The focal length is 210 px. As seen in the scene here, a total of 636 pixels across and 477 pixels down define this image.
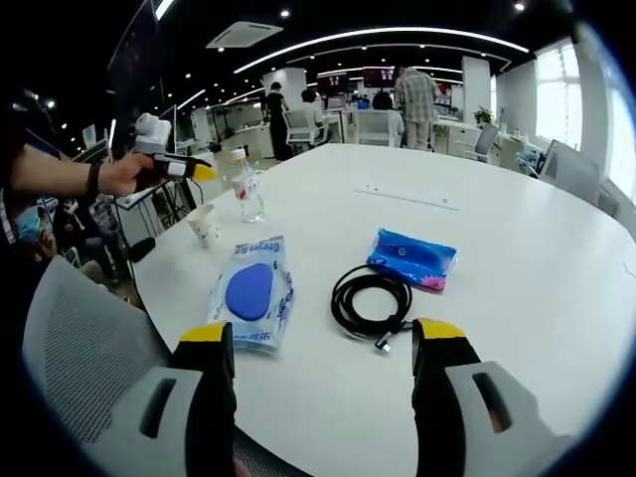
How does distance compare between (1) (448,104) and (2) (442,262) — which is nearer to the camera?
(2) (442,262)

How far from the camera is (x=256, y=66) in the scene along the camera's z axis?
14.038ft

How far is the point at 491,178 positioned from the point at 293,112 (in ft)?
9.221

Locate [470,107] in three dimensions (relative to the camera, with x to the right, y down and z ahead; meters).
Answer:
(3.517, -2.999, 3.300)

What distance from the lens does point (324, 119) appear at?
115.31 inches

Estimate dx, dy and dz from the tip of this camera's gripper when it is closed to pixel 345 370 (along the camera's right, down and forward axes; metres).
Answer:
(0.015, 0.091, 0.065)

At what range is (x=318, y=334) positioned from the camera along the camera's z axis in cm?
23.5

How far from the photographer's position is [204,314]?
270 mm

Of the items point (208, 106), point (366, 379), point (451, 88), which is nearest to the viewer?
point (366, 379)

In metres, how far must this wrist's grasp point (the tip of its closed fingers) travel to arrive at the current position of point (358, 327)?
0.117

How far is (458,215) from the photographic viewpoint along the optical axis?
0.411 metres

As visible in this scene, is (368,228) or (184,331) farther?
(368,228)

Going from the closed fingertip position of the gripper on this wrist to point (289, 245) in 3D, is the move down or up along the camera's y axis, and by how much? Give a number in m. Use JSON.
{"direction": "up", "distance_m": 0.035}

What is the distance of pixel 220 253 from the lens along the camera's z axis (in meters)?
0.396

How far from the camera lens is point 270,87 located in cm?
304.8

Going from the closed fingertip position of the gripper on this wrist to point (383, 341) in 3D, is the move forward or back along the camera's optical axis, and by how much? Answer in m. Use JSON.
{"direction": "forward", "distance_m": 0.079}

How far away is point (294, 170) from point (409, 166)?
17.48 inches

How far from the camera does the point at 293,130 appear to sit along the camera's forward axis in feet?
9.271

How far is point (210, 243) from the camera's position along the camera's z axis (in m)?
0.417

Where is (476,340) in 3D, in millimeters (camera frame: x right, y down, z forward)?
(193, 130, 182)

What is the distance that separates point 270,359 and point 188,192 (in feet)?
2.962

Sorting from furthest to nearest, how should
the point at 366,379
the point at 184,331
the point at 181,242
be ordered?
the point at 181,242
the point at 184,331
the point at 366,379

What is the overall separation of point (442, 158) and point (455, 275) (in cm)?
74.8

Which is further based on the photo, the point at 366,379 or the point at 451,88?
the point at 451,88

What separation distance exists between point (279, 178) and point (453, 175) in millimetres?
633

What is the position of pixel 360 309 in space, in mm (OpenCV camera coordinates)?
(51, 97, 259)

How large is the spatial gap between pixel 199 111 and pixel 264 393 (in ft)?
21.602
